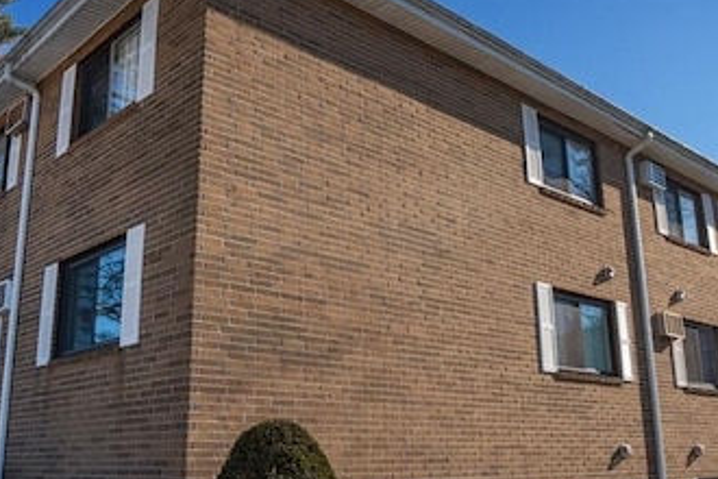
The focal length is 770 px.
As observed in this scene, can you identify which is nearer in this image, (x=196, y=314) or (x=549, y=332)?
(x=196, y=314)

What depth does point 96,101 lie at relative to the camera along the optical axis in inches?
376

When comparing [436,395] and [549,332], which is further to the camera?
[549,332]

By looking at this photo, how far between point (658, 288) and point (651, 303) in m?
0.46

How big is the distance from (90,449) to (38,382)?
1.72 metres

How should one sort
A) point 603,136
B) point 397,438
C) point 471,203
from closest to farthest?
point 397,438 → point 471,203 → point 603,136

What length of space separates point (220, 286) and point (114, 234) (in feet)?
6.45

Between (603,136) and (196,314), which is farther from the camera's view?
(603,136)

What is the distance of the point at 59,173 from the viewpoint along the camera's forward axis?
9.61 meters

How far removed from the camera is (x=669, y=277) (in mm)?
13161

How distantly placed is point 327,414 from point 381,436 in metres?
0.73

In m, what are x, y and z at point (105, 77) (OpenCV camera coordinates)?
(-3.13, -2.00, 9.47)

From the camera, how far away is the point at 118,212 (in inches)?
323

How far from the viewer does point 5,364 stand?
962cm

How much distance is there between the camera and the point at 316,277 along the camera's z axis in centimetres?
763

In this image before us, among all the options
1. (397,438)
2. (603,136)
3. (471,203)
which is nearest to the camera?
(397,438)

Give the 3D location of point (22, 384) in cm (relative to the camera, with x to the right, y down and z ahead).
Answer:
(-405, 174, 922)

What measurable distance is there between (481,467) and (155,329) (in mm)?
4047

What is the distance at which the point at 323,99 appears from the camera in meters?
8.30

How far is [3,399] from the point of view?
945cm

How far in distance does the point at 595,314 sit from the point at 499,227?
8.53ft

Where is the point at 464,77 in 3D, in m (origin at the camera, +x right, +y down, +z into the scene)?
(1.41, -2.16, 10.28)

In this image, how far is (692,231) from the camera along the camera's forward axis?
1479 centimetres
